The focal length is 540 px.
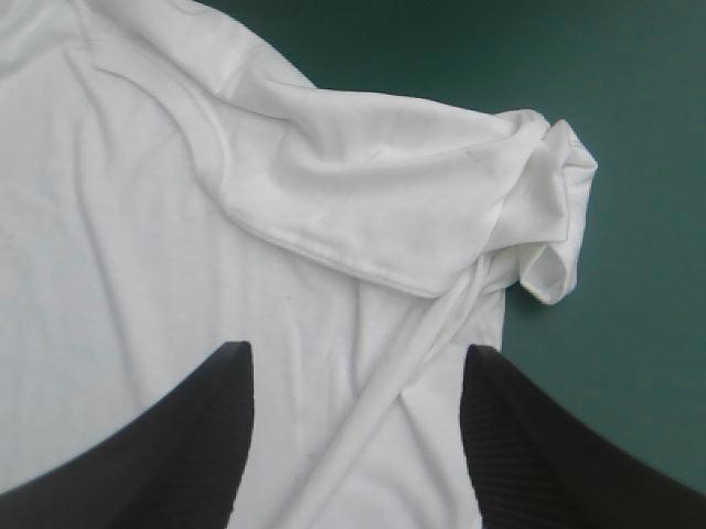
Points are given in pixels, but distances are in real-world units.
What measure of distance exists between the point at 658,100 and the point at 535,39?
87 millimetres

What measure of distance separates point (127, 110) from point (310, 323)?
0.210m

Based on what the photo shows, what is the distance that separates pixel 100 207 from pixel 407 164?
0.213m

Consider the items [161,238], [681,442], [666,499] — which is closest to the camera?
[666,499]

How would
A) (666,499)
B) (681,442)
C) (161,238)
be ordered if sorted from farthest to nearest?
(161,238) → (681,442) → (666,499)

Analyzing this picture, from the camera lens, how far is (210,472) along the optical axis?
0.091 m

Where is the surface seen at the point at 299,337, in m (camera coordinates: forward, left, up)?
(0.336, 0.032, -0.061)

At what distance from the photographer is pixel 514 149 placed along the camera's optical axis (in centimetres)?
33.3

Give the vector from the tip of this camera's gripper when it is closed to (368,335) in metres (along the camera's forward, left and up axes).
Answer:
(0.205, -0.009, -0.026)

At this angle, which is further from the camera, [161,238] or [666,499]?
[161,238]

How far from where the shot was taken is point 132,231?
37.1 cm

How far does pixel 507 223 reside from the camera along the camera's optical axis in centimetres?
33.8

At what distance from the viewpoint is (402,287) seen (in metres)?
0.335

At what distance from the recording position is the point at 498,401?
0.316 feet

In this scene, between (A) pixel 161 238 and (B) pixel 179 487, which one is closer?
(B) pixel 179 487

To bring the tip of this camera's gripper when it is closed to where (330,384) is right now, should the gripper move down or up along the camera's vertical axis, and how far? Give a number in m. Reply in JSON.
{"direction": "down", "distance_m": 0.054}

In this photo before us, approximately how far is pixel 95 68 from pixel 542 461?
0.430 meters

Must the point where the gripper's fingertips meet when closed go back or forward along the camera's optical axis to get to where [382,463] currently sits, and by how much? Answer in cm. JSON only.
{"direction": "forward", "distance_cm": 19.0}

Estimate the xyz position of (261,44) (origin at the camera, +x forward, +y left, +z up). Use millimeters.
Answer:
(394, 64, 140)

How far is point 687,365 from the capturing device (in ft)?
1.000

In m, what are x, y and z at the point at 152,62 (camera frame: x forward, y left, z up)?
(0.406, 0.147, 0.131)

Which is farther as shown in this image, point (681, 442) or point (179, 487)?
point (681, 442)

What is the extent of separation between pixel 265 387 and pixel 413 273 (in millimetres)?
113

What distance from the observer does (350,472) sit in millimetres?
314

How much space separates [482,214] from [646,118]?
0.119 metres

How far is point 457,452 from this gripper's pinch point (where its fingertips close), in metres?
0.214

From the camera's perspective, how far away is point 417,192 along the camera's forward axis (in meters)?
0.350
